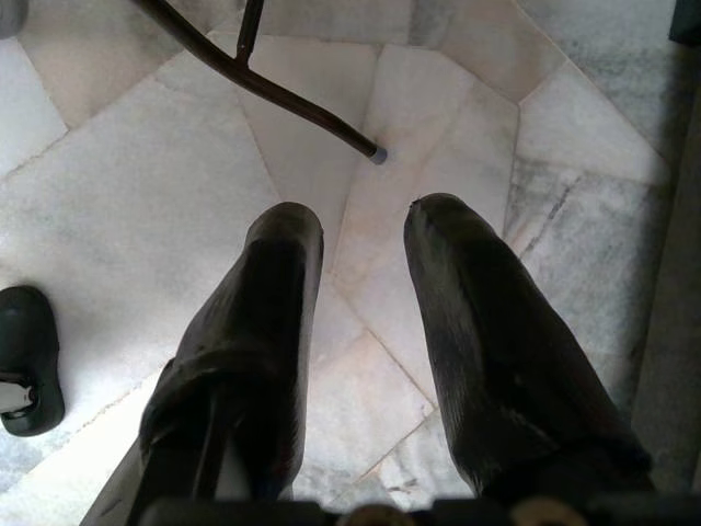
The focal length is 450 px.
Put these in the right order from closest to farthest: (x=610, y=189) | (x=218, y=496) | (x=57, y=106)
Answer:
1. (x=218, y=496)
2. (x=57, y=106)
3. (x=610, y=189)

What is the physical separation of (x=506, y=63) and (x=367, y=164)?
27.1 cm

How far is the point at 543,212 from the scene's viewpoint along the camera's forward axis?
68.4cm

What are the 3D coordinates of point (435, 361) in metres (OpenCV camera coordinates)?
(0.021, 0.025, 0.106)

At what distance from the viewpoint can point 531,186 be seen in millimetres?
681

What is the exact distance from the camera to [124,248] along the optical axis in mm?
606

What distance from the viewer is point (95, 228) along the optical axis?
0.601m

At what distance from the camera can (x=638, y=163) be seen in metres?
0.700

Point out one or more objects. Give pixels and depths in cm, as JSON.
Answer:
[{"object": "pale tiled floor", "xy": [144, 209], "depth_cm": 60.9}, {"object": "thin dark table leg", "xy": [273, 87], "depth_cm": 46.9}, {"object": "dark shoe", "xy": [27, 356], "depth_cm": 55.0}]

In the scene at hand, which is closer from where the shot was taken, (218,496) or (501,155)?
(218,496)

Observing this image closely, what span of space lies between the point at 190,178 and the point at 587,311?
0.642 m

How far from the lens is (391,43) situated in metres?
0.652

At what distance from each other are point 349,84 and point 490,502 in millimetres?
649

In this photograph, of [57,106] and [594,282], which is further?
[594,282]

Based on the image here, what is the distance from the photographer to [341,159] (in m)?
0.645

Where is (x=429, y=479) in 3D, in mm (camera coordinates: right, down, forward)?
(125, 339, 664)

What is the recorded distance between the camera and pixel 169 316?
615mm

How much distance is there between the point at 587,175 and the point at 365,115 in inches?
14.42
